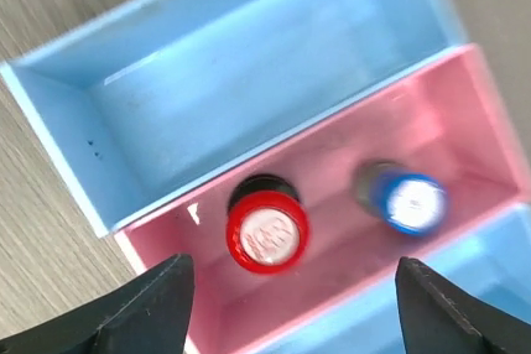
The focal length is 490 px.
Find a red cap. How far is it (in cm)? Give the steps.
Location: (267, 230)
Edges: (227, 232), (308, 232)
Apparent span = 308 - 227 = 81 px
Physical span ≈ 3.4 cm
Distance from the camera = focal length × physical span / apparent span = 490 × 3.4 / 81 = 20.6 cm
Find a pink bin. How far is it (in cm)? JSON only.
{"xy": [438, 123], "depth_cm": 27.3}
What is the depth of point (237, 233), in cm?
19.7
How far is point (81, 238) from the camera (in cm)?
26.5
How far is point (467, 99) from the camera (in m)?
0.234
